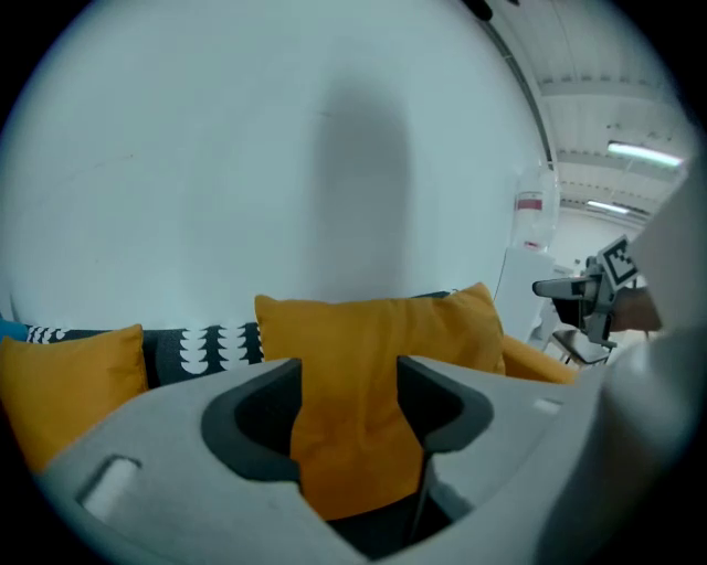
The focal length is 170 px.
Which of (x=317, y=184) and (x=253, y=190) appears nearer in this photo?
(x=253, y=190)

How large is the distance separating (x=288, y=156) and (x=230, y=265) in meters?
0.191

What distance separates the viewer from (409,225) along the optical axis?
35.5 cm

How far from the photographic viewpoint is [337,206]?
0.894ft

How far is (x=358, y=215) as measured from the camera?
0.966ft

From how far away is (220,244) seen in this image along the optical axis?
20.5 cm

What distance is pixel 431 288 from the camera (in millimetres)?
454

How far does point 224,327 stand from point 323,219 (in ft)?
0.798

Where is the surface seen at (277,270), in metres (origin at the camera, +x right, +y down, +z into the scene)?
(-0.123, -0.013, 0.256)

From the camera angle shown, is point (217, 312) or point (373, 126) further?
point (373, 126)

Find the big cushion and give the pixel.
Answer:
[365,331]

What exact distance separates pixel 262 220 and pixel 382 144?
268mm

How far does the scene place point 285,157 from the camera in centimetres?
21.2

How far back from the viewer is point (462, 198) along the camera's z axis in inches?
16.86

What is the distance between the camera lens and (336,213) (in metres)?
0.275

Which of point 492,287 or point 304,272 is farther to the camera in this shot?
point 492,287

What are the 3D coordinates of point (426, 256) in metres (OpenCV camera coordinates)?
(0.191, -0.058, 0.411)

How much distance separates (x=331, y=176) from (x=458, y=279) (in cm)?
51.9
